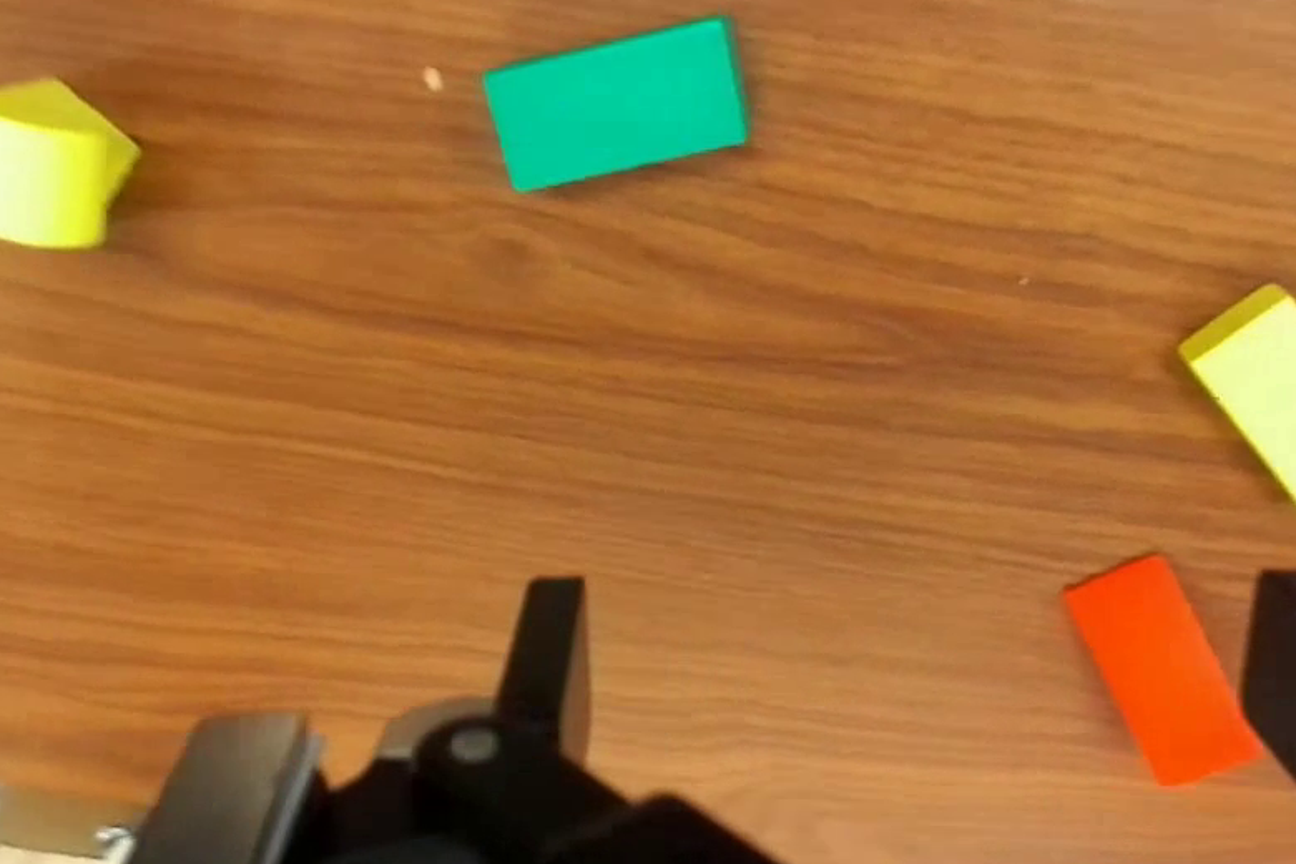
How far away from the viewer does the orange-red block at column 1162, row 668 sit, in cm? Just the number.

36.4

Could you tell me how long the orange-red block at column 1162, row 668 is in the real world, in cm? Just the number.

7.2

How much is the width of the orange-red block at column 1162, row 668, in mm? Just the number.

33

